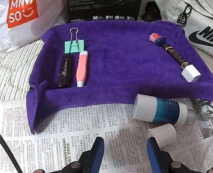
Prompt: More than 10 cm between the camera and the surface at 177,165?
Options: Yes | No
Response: No

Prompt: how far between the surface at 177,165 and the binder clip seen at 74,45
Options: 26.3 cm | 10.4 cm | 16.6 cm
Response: 26.3 cm

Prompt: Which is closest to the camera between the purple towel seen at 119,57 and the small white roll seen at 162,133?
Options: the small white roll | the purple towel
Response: the small white roll

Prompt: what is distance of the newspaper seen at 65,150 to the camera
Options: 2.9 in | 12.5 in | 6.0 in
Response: 6.0 in

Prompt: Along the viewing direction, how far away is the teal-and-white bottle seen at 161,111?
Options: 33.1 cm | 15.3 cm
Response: 15.3 cm

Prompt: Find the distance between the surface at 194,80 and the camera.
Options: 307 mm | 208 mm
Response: 208 mm

